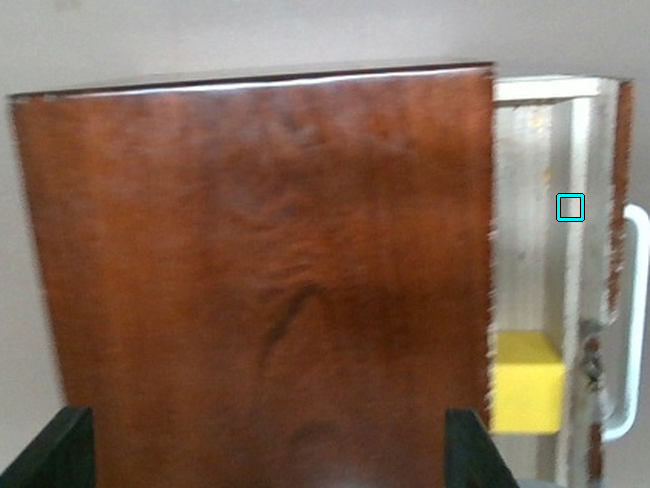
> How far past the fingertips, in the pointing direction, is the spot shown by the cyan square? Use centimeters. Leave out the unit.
20.0
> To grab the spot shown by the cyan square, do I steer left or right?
right
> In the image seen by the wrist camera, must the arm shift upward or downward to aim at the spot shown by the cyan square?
up
